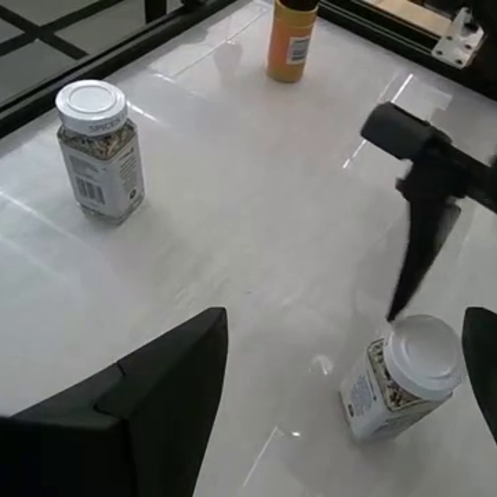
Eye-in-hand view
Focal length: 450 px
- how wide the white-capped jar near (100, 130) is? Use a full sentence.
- The white-capped jar near (100, 130) is roughly 53 mm across.
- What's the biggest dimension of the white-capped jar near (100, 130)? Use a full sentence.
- The object referred to as the white-capped jar near (100, 130) is roughly 113 mm long.
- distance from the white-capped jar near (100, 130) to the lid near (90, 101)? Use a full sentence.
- Measured in 3D, the distance from the white-capped jar near (100, 130) to the lid near (90, 101) is 21 mm.
